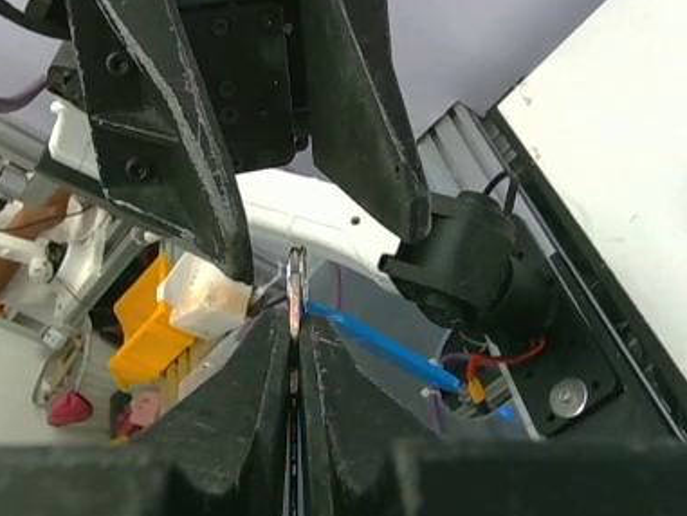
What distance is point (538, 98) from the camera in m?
0.687

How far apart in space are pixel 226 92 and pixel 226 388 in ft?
0.426

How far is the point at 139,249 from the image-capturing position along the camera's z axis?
1.339 meters

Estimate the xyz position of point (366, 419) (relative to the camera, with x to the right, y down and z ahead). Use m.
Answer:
(0.003, 0.020, 0.089)

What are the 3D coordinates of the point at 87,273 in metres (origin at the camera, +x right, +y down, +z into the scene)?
(-0.504, 0.030, 1.373)

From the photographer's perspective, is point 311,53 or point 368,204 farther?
point 311,53

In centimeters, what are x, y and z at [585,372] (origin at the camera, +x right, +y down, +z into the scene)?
(17.1, 8.1, 51.3)

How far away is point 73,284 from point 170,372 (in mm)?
502

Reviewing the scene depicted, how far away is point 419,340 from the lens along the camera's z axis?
66.7 centimetres

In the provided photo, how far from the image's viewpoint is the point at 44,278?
1368mm

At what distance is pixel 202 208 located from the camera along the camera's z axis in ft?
0.521

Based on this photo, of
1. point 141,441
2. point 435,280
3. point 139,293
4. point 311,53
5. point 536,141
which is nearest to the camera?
point 141,441

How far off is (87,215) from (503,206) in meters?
1.034

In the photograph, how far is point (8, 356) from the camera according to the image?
263.9 centimetres

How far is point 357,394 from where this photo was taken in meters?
0.098

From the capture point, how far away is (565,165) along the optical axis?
0.623m

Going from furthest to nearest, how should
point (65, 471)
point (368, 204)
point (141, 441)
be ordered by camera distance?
point (368, 204) → point (141, 441) → point (65, 471)

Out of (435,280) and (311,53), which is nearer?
(311,53)

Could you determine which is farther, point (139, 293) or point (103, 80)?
point (139, 293)

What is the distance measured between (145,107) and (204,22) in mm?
30

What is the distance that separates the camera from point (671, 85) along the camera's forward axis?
573 mm

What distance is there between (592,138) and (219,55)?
48.2cm

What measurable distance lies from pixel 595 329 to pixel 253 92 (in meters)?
0.391
